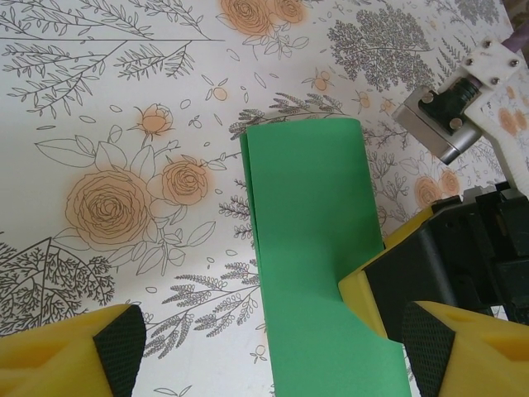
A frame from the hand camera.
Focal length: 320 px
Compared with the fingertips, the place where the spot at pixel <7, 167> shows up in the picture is higher.
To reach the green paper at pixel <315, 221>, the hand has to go right.
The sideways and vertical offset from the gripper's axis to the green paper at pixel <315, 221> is 2.9 centimeters to the right and 3.3 centimeters down.
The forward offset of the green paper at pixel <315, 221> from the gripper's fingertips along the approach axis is 11.4 centimeters.
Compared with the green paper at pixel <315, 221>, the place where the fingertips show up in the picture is lower.
